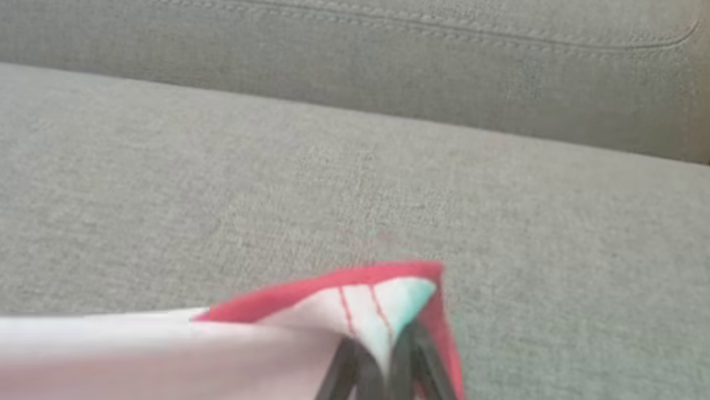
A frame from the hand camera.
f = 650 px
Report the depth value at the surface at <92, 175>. 20.0 cm
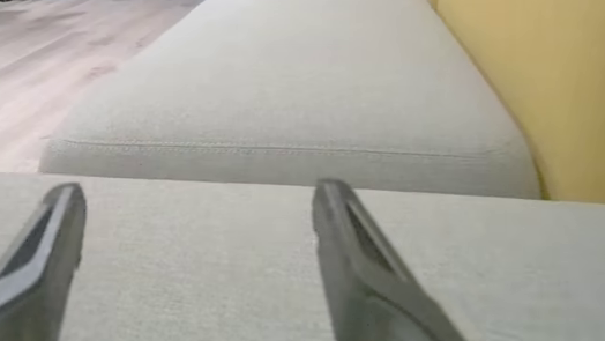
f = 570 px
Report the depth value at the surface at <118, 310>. 28.5 cm
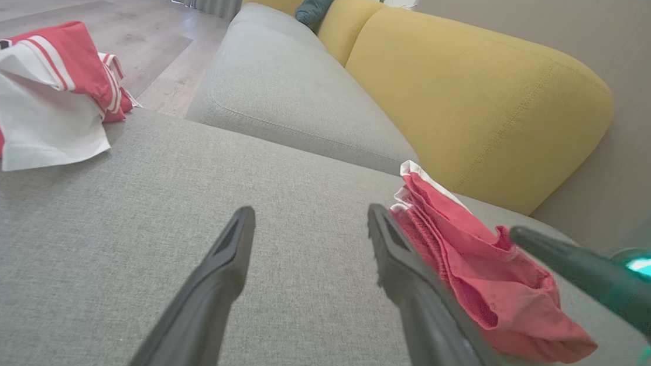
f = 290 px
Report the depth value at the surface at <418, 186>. 28.0 cm
